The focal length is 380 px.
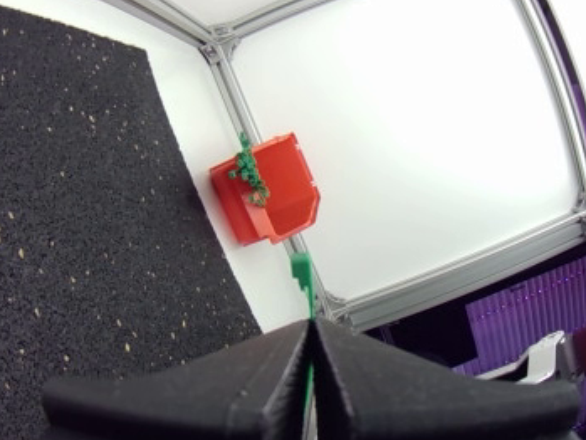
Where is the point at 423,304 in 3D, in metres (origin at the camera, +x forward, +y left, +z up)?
(0.859, -0.312, -0.203)

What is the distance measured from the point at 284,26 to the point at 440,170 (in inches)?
19.19

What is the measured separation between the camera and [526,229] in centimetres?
81.6

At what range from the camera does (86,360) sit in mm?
217

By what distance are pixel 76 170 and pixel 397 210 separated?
2.338 ft

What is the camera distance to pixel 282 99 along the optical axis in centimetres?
83.4

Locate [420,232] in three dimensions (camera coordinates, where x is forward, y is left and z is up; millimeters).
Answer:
(856, -298, -29)

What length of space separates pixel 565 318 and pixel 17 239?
3.440 meters

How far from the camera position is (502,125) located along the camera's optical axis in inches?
30.40

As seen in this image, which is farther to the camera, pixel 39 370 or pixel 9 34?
pixel 9 34

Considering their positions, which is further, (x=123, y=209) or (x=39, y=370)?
(x=123, y=209)

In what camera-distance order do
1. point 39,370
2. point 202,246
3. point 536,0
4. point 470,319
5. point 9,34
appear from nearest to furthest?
point 39,370 < point 9,34 < point 202,246 < point 536,0 < point 470,319

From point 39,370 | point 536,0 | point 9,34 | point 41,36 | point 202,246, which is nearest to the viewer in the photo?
point 39,370

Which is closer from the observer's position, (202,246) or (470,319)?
(202,246)

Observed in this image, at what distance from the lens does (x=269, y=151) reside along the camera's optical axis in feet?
2.419

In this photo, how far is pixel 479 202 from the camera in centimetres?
82.1

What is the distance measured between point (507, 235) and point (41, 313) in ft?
3.053

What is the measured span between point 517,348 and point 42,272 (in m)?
3.301

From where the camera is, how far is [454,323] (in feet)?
6.301

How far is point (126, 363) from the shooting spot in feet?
0.830

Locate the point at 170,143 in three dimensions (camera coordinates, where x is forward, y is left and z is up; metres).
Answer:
(0.462, 0.157, 0.097)

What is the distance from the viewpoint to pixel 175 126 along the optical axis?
523 mm

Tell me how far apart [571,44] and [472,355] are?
181.1 cm
